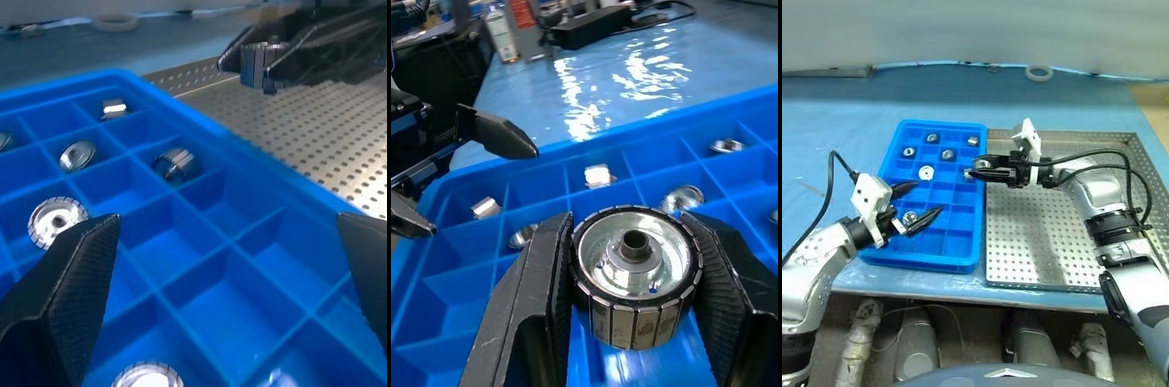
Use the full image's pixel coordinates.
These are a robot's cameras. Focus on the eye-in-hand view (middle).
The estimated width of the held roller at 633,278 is 0.031 metres.
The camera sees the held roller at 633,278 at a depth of 0.074 metres.
